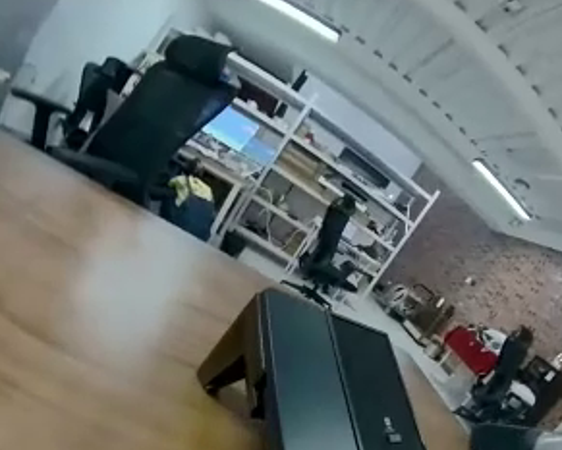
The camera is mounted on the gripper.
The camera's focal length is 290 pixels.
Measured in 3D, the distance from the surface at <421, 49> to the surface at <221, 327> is 11.7 feet.
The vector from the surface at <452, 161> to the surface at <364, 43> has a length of 6.7 feet.
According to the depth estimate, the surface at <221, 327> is 1.0 feet from the camera.
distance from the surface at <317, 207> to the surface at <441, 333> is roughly 9.1 feet
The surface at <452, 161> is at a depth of 13.0 feet.
